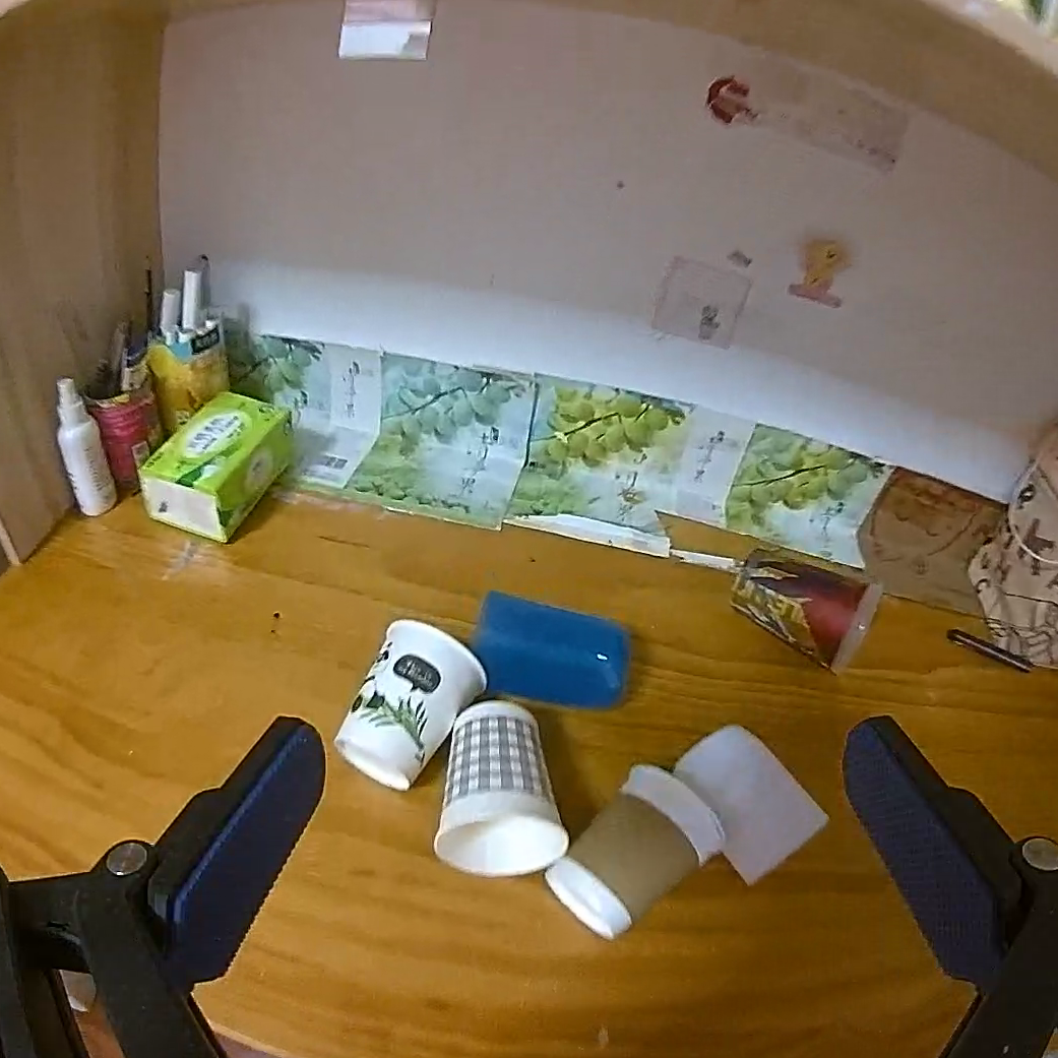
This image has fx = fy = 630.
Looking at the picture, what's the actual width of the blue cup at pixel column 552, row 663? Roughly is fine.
64 mm

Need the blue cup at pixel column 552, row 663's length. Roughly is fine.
108 mm

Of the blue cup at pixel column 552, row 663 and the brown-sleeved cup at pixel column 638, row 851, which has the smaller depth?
the brown-sleeved cup

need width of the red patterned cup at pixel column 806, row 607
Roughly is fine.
65 mm

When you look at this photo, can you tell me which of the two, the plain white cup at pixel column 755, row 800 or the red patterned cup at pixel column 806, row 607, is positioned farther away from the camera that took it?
the red patterned cup

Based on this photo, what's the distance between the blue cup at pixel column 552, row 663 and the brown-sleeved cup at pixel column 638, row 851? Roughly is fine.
139 mm

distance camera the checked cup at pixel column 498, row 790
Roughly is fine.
299 mm

